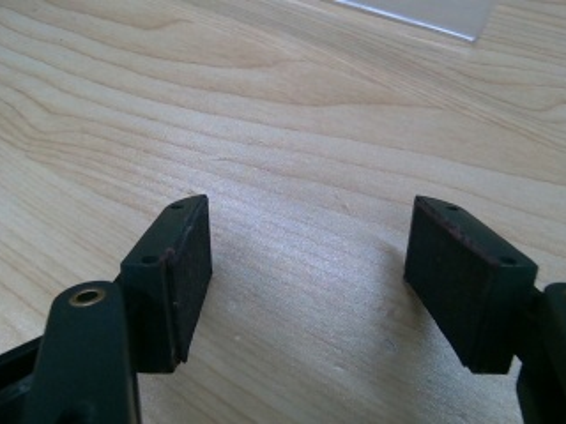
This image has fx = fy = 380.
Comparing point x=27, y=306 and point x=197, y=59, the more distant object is point x=197, y=59.
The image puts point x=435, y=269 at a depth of 8.0 centimetres.
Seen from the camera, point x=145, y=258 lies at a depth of 6.6 centimetres.
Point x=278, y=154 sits 12.8 centimetres from the camera.
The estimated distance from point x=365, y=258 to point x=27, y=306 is 9.5 centimetres.
